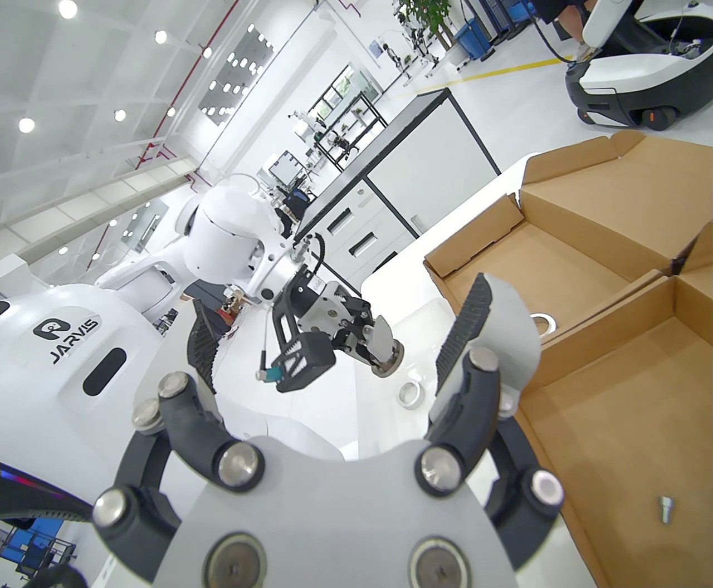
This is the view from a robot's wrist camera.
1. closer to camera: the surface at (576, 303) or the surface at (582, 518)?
the surface at (582, 518)
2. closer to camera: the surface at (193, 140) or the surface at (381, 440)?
the surface at (381, 440)
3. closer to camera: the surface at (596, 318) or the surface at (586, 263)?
the surface at (596, 318)
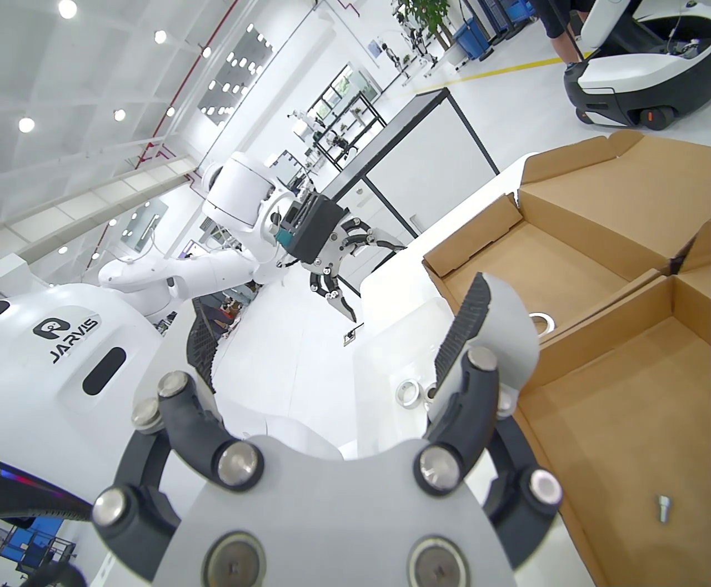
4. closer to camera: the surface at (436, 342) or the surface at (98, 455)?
the surface at (98, 455)
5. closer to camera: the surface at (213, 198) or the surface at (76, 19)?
the surface at (213, 198)
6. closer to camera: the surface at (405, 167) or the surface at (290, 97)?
the surface at (405, 167)
